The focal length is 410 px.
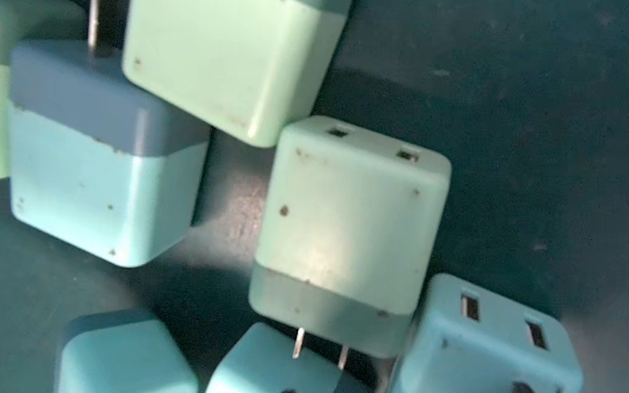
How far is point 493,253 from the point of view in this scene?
10.7cm

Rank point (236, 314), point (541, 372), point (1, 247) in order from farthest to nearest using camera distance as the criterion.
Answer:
point (1, 247) > point (236, 314) > point (541, 372)

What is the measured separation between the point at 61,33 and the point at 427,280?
4.59 inches

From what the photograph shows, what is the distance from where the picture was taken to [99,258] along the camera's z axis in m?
0.156

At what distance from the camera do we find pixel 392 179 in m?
0.086

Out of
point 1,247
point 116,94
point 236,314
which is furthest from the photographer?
point 1,247

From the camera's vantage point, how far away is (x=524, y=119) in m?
0.095

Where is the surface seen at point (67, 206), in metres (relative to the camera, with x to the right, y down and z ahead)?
(-0.061, 0.002, 0.117)

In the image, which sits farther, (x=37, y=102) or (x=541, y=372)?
(x=37, y=102)

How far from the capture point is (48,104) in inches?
4.35

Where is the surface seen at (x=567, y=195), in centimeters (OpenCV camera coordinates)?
(6.6, 0.0, 9.6)

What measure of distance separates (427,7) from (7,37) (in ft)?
0.335

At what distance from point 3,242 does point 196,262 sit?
7.6 centimetres

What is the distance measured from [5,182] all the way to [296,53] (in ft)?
0.410

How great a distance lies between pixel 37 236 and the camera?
0.163 metres

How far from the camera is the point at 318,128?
0.317ft

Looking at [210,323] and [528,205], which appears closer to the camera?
[528,205]

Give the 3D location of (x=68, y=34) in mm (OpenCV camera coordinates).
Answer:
(-64, -41, 124)

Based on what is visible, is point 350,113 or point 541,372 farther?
point 350,113

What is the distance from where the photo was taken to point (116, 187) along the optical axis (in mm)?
111

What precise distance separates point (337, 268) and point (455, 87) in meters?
0.052

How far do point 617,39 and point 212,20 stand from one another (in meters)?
0.091

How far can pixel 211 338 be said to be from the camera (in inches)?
5.85
